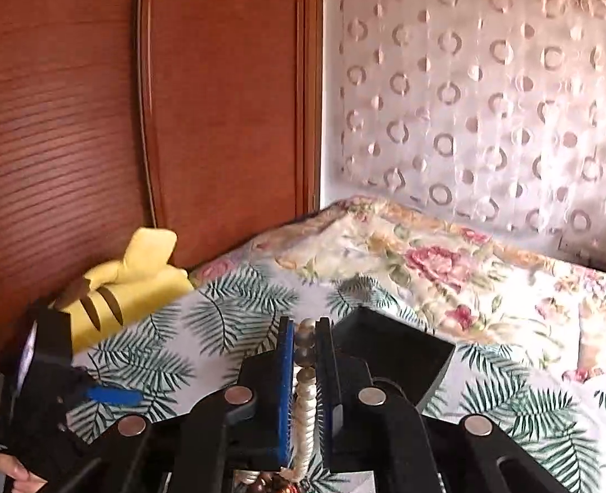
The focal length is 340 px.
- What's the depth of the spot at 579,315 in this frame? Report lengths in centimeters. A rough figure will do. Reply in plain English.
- Measured from the camera, the spot at 579,315 is 84 centimeters away.
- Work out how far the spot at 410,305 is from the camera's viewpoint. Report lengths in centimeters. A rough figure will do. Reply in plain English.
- From the lens, the spot at 410,305 is about 95 centimeters away.
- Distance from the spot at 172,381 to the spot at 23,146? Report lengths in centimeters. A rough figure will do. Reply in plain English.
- The straight-line distance between the spot at 23,146 and the spot at 172,381 is 72 centimeters.
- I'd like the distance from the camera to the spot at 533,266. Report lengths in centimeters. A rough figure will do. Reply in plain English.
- The spot at 533,266 sits 113 centimeters from the camera.
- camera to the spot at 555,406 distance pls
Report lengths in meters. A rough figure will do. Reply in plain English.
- The spot at 555,406 appears at a camera distance of 0.29 meters.
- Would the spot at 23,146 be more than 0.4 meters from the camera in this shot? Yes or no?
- yes
